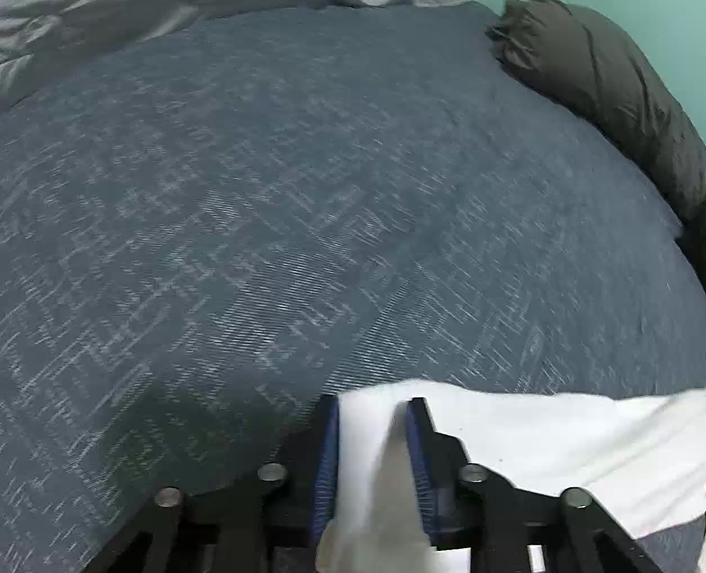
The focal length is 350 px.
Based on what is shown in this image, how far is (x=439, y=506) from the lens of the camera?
67 mm

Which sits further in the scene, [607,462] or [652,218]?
[652,218]

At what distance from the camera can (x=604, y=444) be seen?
14.0 cm

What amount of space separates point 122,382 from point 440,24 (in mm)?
679

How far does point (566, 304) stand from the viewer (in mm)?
214

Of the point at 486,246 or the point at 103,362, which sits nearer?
the point at 103,362

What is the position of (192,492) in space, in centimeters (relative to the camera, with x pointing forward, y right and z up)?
(10.2, -6.0, -7.4)

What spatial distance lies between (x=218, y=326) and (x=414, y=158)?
18.0 cm

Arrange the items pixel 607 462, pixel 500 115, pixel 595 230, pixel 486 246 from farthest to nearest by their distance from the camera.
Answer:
pixel 500 115 > pixel 595 230 > pixel 486 246 > pixel 607 462

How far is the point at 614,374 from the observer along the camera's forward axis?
199 mm

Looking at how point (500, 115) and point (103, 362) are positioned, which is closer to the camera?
point (103, 362)

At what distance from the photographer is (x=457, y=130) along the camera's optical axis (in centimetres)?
28.4

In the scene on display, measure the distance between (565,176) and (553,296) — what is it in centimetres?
18.2

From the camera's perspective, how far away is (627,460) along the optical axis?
5.41 inches

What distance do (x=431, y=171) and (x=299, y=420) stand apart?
190 millimetres

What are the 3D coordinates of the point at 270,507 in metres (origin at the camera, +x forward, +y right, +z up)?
(0.066, -0.019, -0.049)

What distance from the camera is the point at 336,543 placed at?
10.2cm

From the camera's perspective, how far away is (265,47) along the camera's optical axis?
27.4 centimetres

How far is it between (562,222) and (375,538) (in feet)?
0.93

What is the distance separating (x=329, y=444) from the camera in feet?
0.30

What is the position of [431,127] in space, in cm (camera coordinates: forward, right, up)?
(27.0, 6.5, 13.7)

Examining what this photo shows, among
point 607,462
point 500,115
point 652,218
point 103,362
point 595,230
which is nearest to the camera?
point 103,362

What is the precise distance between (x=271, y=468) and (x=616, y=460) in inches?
7.42
